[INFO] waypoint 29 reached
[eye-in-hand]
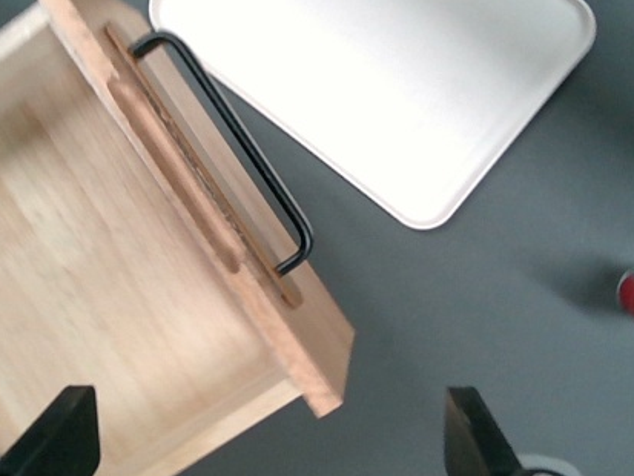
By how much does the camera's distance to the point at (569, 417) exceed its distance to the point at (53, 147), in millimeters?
204 mm
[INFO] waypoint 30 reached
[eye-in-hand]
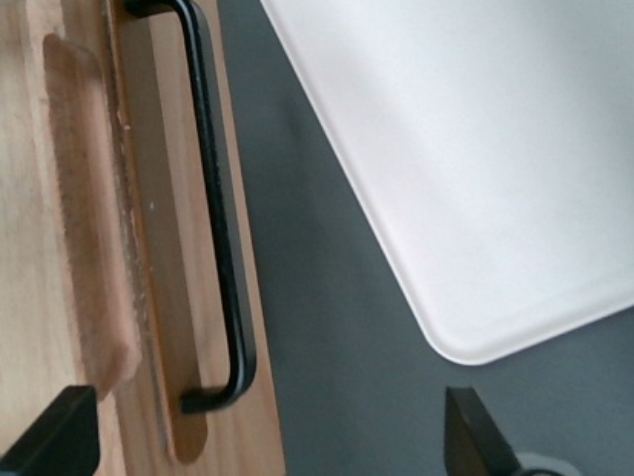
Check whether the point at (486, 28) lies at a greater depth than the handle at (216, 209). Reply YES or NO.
YES
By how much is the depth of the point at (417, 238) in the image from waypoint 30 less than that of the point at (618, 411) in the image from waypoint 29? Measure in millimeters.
148 mm
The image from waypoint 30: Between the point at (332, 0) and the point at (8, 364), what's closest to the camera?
The point at (8, 364)
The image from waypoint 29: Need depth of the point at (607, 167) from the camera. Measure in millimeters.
578 mm
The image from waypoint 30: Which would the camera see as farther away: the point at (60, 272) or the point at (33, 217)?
The point at (33, 217)
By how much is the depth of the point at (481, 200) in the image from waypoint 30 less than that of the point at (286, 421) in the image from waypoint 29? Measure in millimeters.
212 mm
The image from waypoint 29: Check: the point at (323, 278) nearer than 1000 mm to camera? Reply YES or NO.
YES
